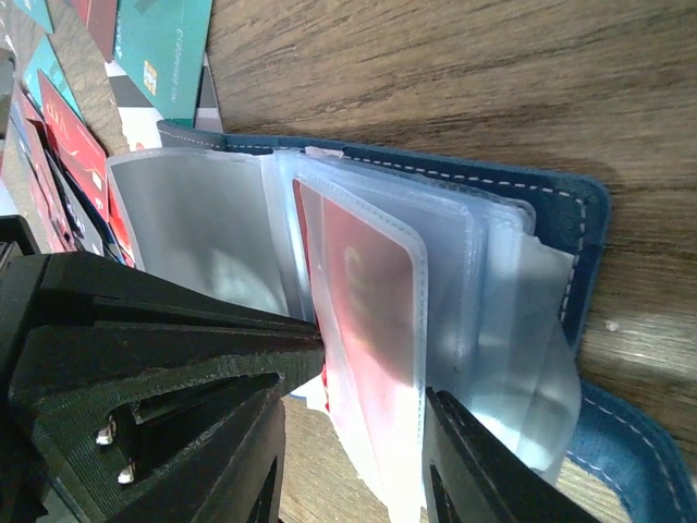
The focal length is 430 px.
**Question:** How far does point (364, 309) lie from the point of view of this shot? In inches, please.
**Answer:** 3.9 inches.

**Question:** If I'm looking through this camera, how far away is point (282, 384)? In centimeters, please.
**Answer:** 13.6 centimeters.

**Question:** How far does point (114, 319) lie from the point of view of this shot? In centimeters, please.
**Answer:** 11.6 centimeters.

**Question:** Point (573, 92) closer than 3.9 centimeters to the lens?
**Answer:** No.

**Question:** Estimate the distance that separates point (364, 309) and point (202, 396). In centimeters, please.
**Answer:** 7.6 centimeters.

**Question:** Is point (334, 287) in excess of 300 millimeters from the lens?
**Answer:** No.

